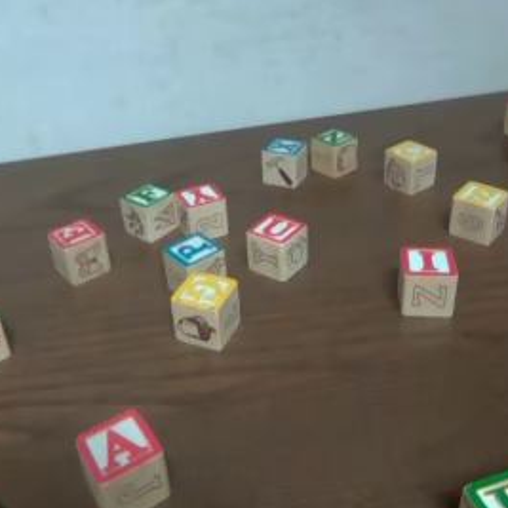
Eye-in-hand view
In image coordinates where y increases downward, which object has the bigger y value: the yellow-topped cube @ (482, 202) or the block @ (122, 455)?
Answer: The block
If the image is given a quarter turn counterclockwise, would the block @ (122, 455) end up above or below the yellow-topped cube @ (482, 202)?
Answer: Below
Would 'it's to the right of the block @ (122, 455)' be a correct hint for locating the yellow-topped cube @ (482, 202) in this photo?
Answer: Yes
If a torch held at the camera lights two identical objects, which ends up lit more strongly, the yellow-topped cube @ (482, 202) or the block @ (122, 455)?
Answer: The block
